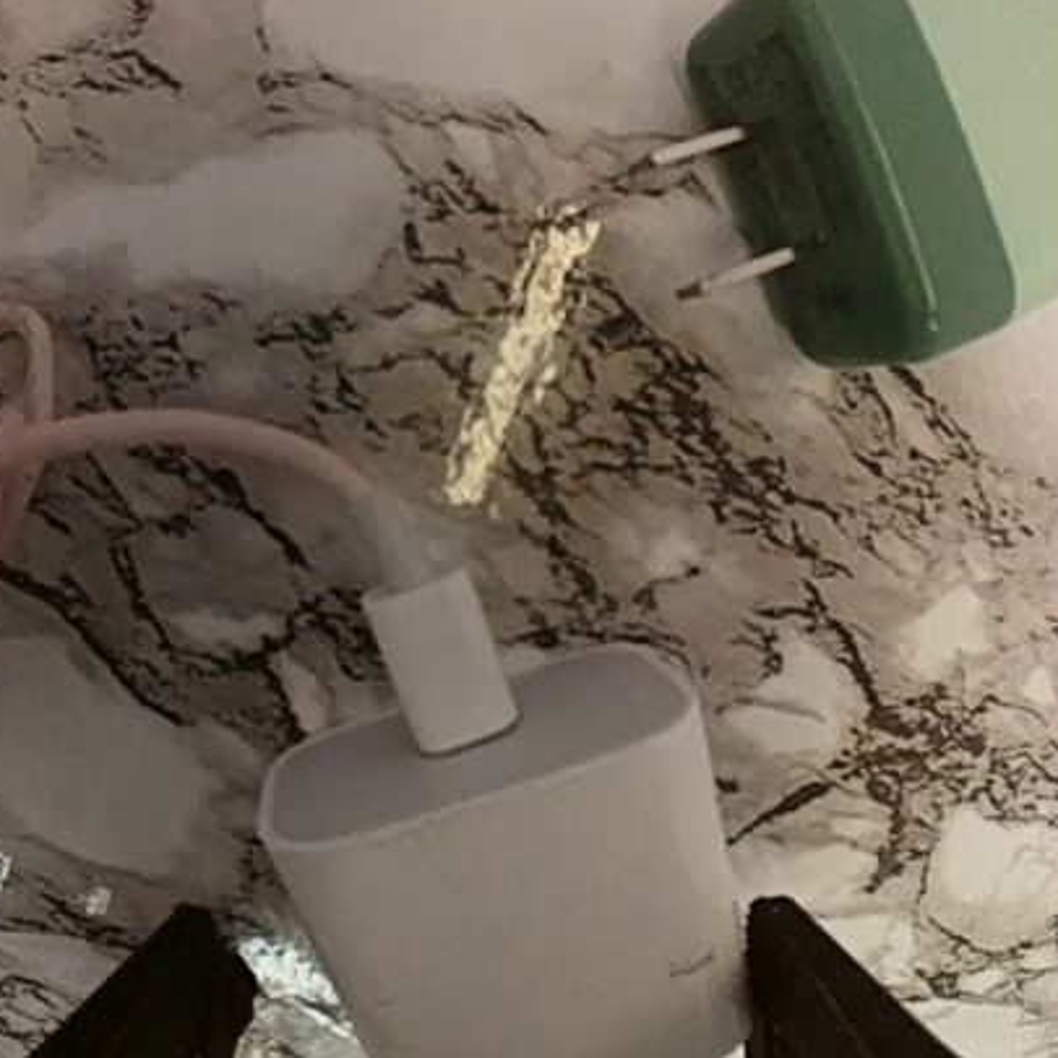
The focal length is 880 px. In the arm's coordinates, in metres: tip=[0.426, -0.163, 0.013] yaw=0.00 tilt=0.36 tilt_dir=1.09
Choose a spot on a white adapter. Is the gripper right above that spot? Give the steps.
White adapter: at (517, 895)
Going straight down, the gripper lands at: (486, 953)
Error right in the image ≈ 0.000 m
Error up in the image ≈ 0.020 m
Image right, in the arm's axes = (cos(yaw), sin(yaw)) = (cos(0.00), sin(0.00)) = (1.000, 0.000)
Image up, in the arm's axes = (-sin(yaw), cos(yaw)) = (0.000, 1.000)
Move = error right × image right + error up × image up = 0.000 × (1.000, 0.000) + 0.020 × (0.000, 1.000) = (0.000, 0.020) m
Target = tip + move = (0.426, -0.163) + (0.000, 0.020) = (0.426, -0.143) m
Length of the move = √(0.000² + 0.020²) = 0.02000 m
Lined up (within 0.02 m)? 0.02000 ≥ 0.02, so no
